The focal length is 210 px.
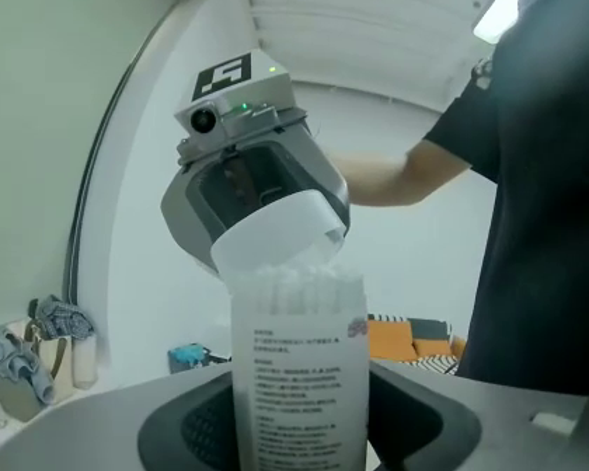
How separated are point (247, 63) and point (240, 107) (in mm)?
44

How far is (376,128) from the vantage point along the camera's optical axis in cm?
192.3

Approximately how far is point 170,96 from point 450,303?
108.16 inches

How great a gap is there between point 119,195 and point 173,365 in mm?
1168

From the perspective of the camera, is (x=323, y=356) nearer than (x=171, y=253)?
Yes

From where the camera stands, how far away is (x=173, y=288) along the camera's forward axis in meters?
1.302

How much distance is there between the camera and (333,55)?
1.772 metres

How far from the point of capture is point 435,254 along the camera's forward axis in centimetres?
177.1

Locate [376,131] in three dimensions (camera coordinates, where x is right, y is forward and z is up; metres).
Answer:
(0.797, 1.920, 1.057)

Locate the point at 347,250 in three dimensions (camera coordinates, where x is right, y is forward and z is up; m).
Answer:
(0.464, 1.830, -0.128)

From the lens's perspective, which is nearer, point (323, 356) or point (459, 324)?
point (323, 356)

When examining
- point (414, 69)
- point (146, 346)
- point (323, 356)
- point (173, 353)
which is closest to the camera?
point (323, 356)

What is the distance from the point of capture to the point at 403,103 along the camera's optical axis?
1.935 meters

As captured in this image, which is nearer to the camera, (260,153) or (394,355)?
(260,153)

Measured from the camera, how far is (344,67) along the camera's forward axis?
1.897 metres

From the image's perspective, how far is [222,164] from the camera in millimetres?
145

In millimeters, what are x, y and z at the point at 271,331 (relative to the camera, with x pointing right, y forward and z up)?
(-8, 69, -33)

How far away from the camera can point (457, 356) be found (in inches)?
53.06

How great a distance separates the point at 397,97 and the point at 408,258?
5.510 ft

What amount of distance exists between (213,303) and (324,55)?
2.623 metres

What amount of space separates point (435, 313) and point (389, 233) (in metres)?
0.916

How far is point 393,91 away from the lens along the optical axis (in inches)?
73.90

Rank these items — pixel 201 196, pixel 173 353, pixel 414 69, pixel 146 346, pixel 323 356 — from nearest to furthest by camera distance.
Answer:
pixel 323 356 < pixel 201 196 < pixel 146 346 < pixel 173 353 < pixel 414 69
